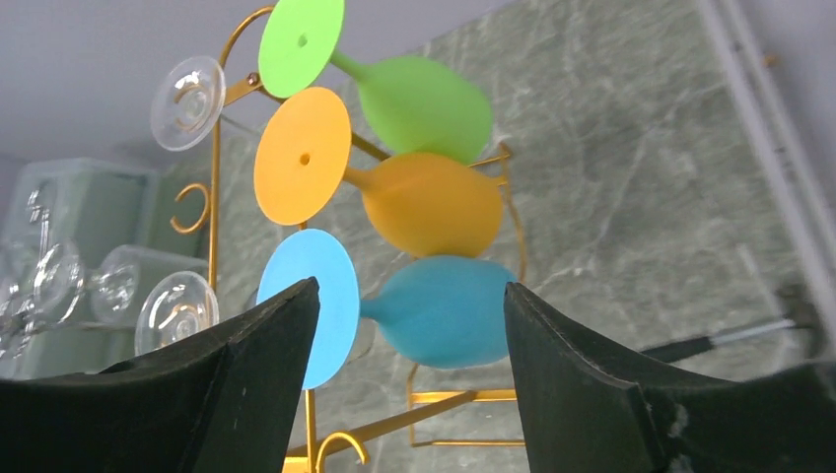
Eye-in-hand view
[request] To centre the small hammer near (800,319) in view, should the wrist camera pan right or left?
(A) right
(B) left
[reply] A
[request] Where would you grab the small hammer near (800,319), its left or right side, to pull it in toward the middle of the image?
(A) right
(B) left
[reply] B
